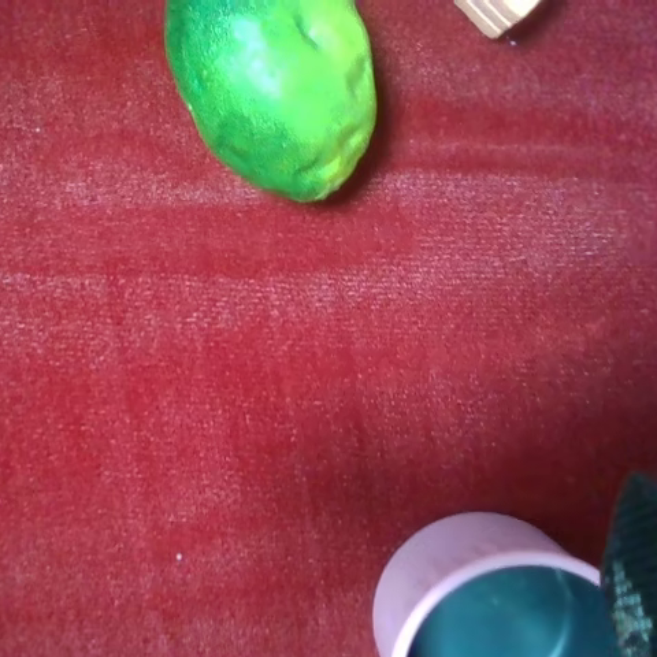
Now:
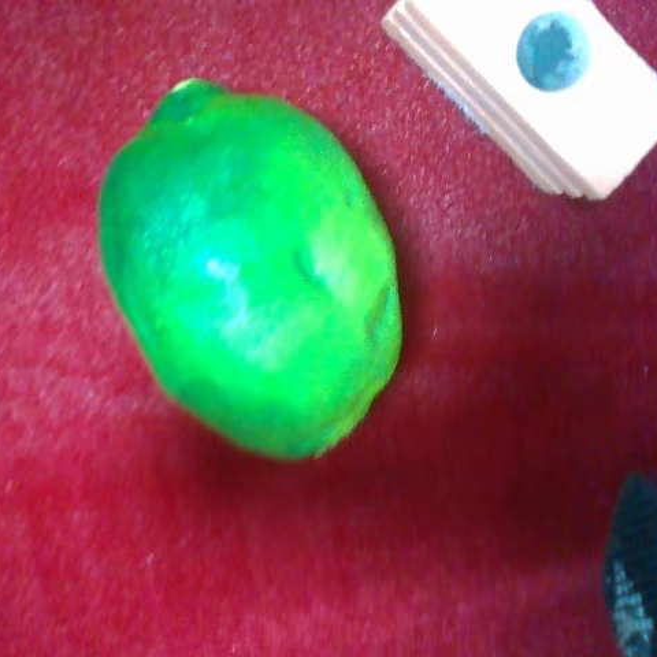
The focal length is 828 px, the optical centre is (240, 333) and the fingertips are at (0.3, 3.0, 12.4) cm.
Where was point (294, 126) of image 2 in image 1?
out of view
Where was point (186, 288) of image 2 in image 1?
[223, 39]
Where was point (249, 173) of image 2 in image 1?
out of view
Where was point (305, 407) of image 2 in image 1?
[304, 131]
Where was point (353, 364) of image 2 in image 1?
[338, 105]
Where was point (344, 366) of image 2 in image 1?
[331, 104]
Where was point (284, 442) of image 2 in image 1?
[290, 170]
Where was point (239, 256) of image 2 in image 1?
[259, 14]
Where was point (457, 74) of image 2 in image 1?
out of view
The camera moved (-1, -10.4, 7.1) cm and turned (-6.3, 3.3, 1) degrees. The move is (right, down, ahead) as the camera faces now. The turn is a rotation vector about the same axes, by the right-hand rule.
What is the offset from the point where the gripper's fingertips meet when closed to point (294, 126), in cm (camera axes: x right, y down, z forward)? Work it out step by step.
Same point in image 1: out of view, so can't triangulate
Depth ≈ 17.1 cm
Right of the camera = (x - centre x) × depth / focal length = (294 - 240) × 17.1 / 828 = 1.1 cm
Down from the camera = (y - centre y) × depth / focal length = (126 - 333) × 17.1 / 828 = -4.3 cm
From the fingertips = (right, down, depth) - fingertips = (1.1, -4.3, 17.1) - (0.3, 3.0, 12.4) = (0.8, -7.3, 4.7) cm
Is that point where the fingertips would close? no
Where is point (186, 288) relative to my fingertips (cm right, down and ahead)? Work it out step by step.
Same point in image 1: (223, 39)
Lens distortion: small
Without the rotation = (223, 39) rotated by (6.3, -3.3, -1) degrees = (167, -68)
Parallax in y = -68 - 288 = -356 px
Pixels from centre = -68 - 333 = -401 px
Depth = (focal length × move down - pixels from centre × move ahead) / parallax = (828 × (-10.4) - (-401) × 7.1) / (-356) = (-8611.2 - (-2847.1)) / (-356) = -5764.1 / (-356) = 16.2 cm
Right of the camera = (x - centre x) × depth / focal length = (186 - 240) × 16.2 / 828 = -1.1 cm
Down from the camera = (y - centre y) × depth / focal length = (288 - 333) × 16.2 / 828 = -0.9 cm
From the fingertips = (right, down, depth) - fingertips = (-1.1, -0.9, 16.2) - (0.3, 3.0, 12.4) = (-1.4, -3.9, 3.8) cm
Is that point where the fingertips would close? no
